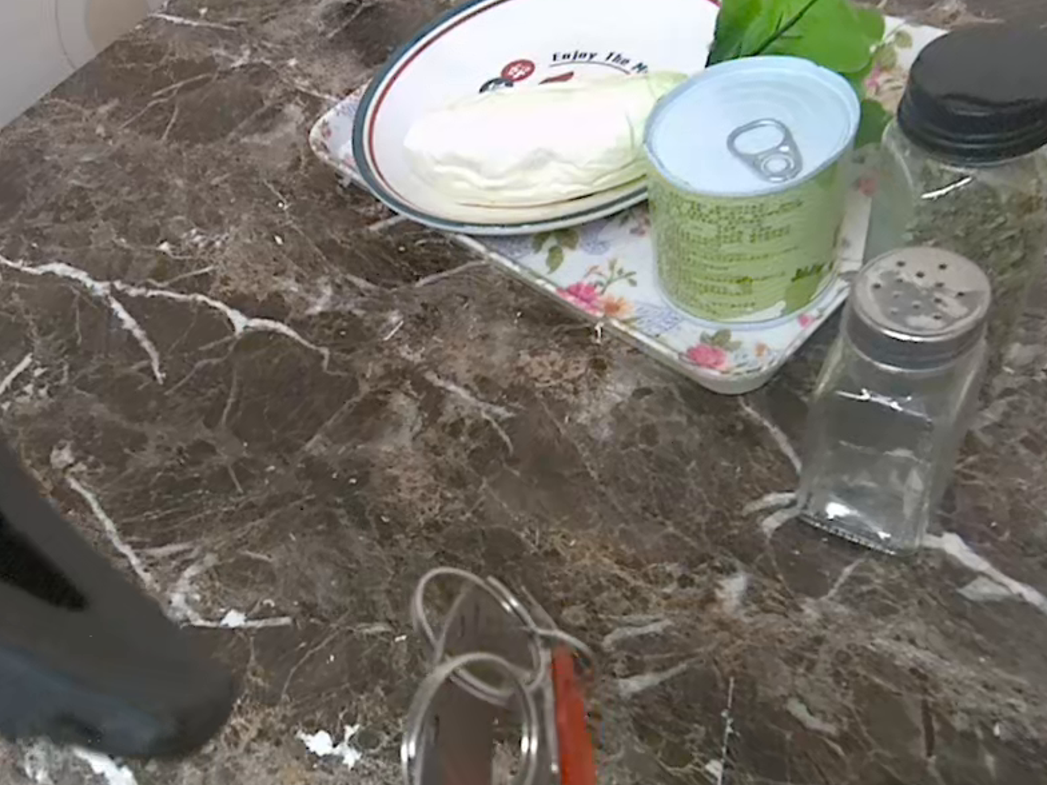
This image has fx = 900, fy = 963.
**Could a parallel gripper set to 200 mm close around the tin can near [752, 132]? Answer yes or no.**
Yes.

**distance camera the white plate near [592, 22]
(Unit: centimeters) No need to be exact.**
48 cm from the camera.

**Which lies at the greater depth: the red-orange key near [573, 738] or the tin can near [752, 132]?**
The tin can, it's more distant.

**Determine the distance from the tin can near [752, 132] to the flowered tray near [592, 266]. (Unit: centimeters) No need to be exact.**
About 9 cm.

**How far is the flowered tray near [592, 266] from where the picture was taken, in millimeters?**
Estimated at 397 mm.

